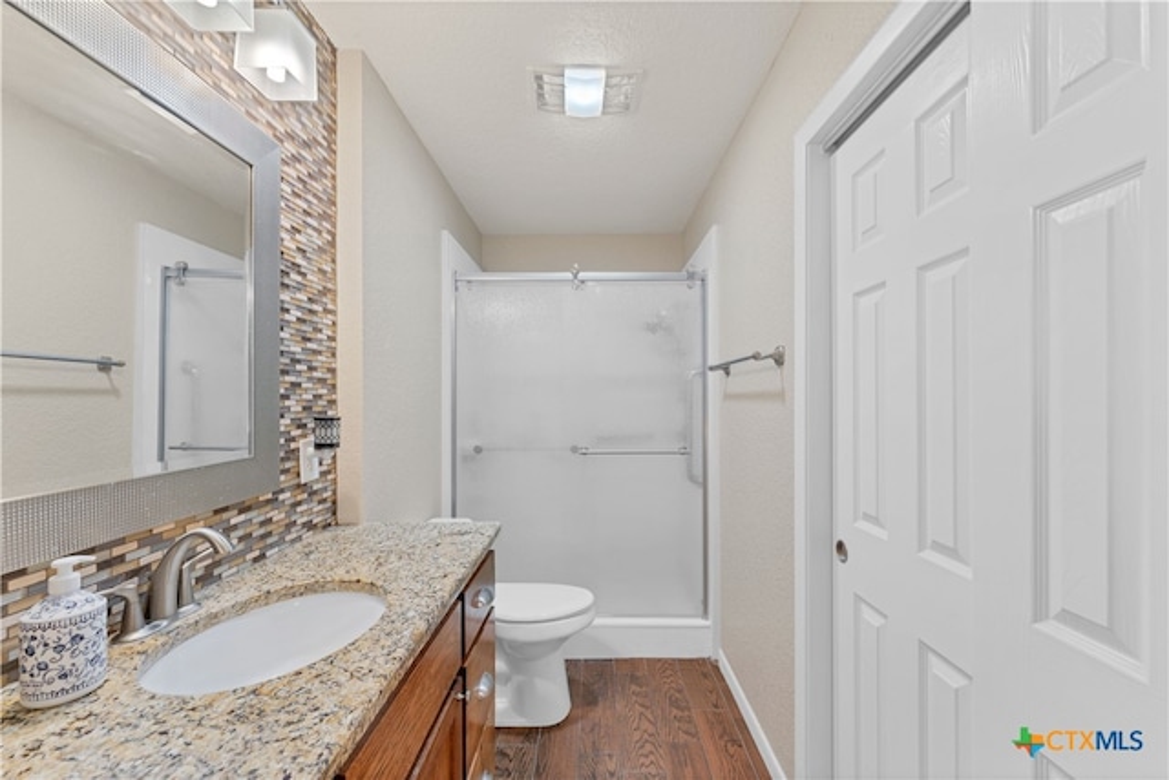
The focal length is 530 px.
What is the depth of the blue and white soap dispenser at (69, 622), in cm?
66.6
